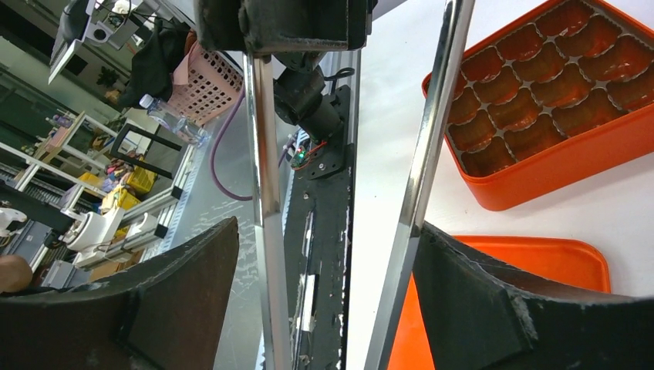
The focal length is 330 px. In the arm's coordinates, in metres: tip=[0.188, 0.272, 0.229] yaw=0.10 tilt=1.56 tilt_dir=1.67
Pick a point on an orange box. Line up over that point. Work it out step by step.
Orange box: at (600, 144)
Where the gripper would land: (468, 334)
Offset right in the image ≈ 0.149 m
Offset up in the image ≈ 0.113 m
Image right, in the arm's axes = (cos(yaw), sin(yaw)) = (cos(0.10), sin(0.10)) = (0.995, 0.100)
Image up, in the arm's axes = (-sin(yaw), cos(yaw)) = (-0.100, 0.995)
Move = offset right * image right + offset up * image up = 0.149 * (0.995, 0.100) + 0.113 * (-0.100, 0.995) = (0.137, 0.127) m
Goal = tip + move = (0.188, 0.272) + (0.137, 0.127) = (0.325, 0.399) m
Length of the move = sqrt(0.137^2 + 0.127^2) = 0.187 m
Lined up to begin with (within 0.02 m)? 0.187 >= 0.02, so no
